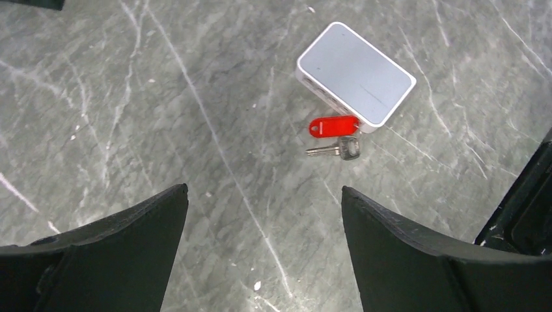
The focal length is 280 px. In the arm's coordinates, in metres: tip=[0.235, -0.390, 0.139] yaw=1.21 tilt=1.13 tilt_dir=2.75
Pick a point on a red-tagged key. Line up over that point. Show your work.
Red-tagged key: pixel (328, 127)
Spot straight below the gripper: (260, 206)
Gap right in the image ≈ 0.064 m
Gap up in the image ≈ 0.075 m
Image right, in the arm's axes = (cos(yaw), sin(yaw)) = (cos(1.21), sin(1.21)) = (0.353, 0.936)
Image up, in the arm's axes = (-sin(yaw), cos(yaw)) = (-0.936, 0.353)
Move = gap right × image right + gap up × image up = 0.064 × (0.353, 0.936) + 0.075 × (-0.936, 0.353) = (-0.048, 0.086) m
Goal = tip + move = (0.235, -0.390) + (-0.048, 0.086) = (0.187, -0.304) m
Length of the move = √((-0.048)² + 0.086²) = 0.098 m
Lined up before the move (within 0.02 m)? 0.098 ≥ 0.02, so no
